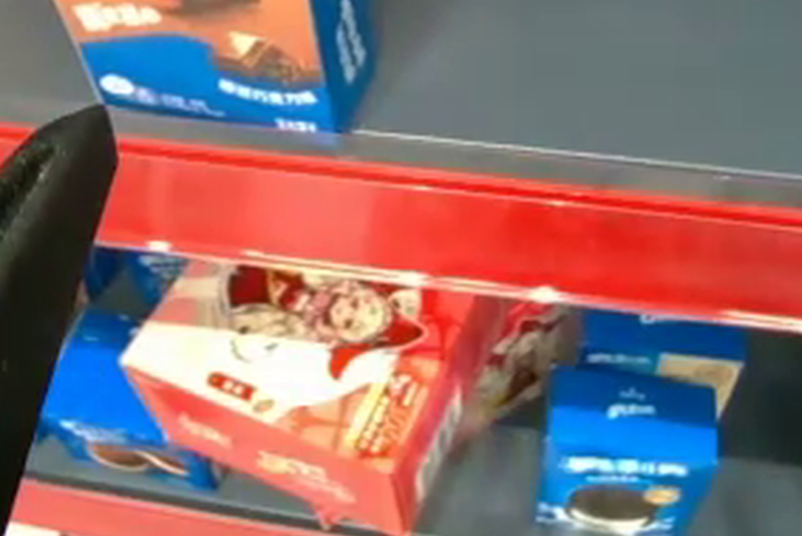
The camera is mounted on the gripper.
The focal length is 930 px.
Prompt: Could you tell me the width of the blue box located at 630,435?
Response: 9.3 cm

